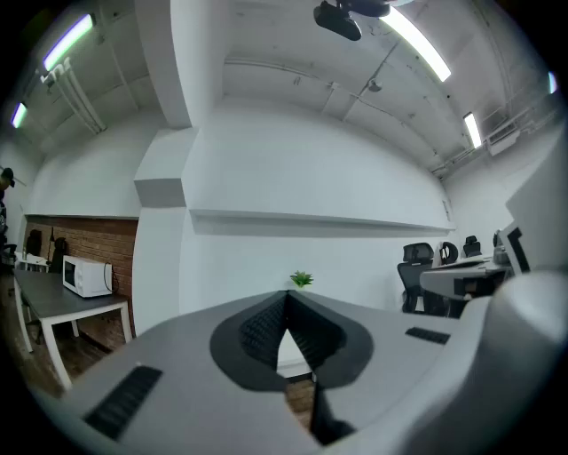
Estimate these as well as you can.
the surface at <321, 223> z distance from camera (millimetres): 1126
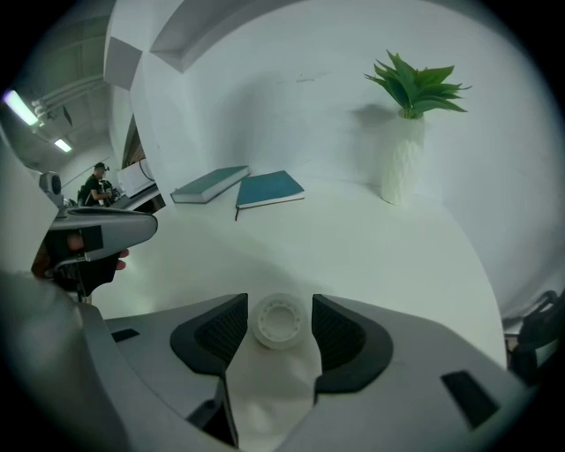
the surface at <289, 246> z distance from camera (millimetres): 180
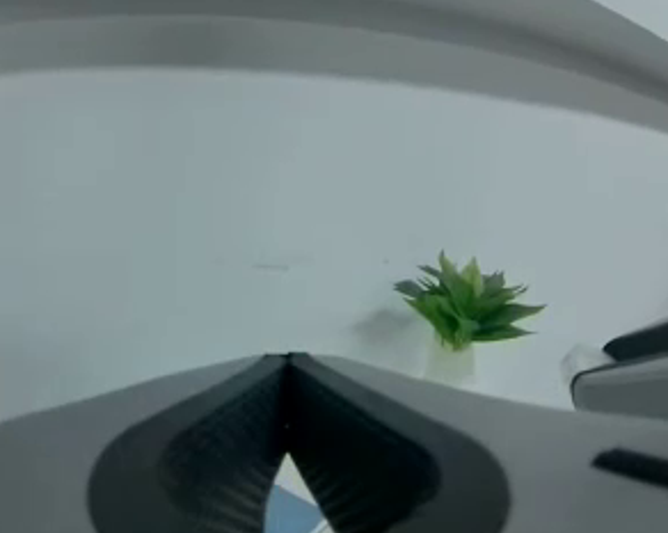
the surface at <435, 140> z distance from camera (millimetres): 503
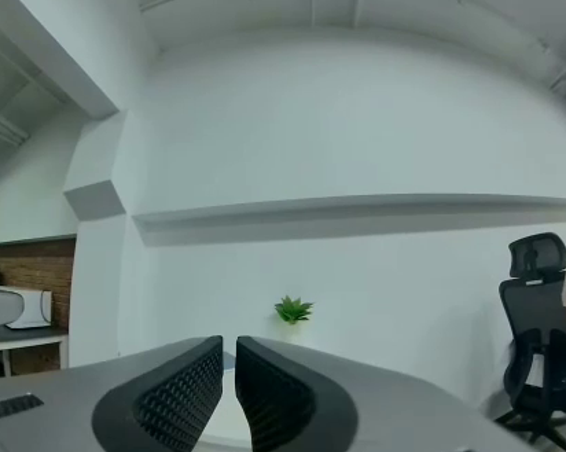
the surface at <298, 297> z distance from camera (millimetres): 907
